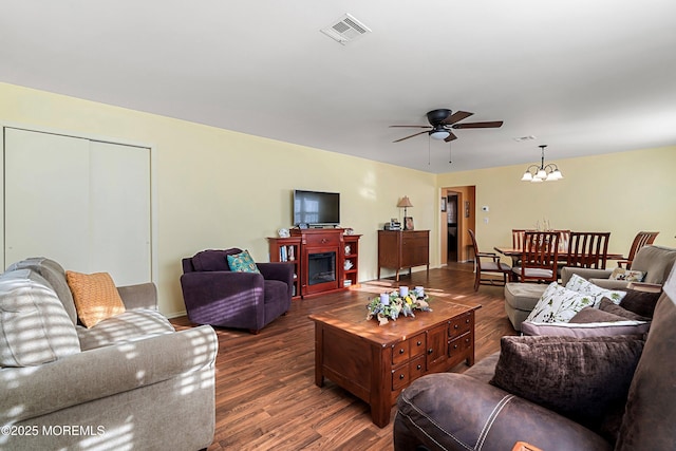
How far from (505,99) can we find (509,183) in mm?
4009

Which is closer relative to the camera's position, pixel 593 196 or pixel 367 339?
pixel 367 339

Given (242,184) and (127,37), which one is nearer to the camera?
(127,37)

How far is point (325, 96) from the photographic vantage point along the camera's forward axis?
2951 mm

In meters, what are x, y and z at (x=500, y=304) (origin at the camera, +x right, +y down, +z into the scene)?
(2.23, 1.09, 4.23)

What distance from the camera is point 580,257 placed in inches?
161

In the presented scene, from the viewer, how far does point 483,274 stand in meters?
6.93

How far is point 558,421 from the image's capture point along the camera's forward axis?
88 centimetres

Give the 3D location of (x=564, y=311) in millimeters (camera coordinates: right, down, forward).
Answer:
(1394, 527, 1895)

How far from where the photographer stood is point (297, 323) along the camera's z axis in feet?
11.4

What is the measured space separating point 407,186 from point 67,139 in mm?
5647

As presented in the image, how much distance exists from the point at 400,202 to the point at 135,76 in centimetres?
496

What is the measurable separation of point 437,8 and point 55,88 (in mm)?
3316

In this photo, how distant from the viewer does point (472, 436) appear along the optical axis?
0.90 metres

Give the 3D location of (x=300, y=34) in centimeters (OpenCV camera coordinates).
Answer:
(-24, -124, 199)

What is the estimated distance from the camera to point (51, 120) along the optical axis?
2928mm

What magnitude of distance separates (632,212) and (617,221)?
0.23 m

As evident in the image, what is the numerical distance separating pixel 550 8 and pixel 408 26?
782 millimetres

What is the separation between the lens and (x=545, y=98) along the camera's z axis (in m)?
2.99

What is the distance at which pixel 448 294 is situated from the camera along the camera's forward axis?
15.8ft

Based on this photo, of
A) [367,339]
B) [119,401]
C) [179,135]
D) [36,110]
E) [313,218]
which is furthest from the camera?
[313,218]

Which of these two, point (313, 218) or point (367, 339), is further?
point (313, 218)

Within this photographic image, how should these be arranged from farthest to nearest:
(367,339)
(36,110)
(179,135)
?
(179,135) → (36,110) → (367,339)
